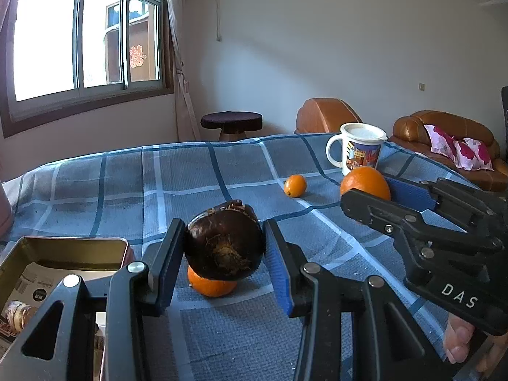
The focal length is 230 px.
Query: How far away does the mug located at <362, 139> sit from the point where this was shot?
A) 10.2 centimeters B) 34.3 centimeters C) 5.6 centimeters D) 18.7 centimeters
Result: B
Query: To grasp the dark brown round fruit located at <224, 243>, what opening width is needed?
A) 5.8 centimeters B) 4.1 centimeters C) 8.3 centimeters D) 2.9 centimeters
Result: B
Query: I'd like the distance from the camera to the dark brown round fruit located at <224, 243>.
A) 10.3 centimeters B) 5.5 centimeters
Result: A
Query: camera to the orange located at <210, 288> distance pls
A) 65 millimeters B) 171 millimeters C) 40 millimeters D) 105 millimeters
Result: B
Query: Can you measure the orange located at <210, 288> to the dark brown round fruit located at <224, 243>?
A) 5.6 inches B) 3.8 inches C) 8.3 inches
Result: B
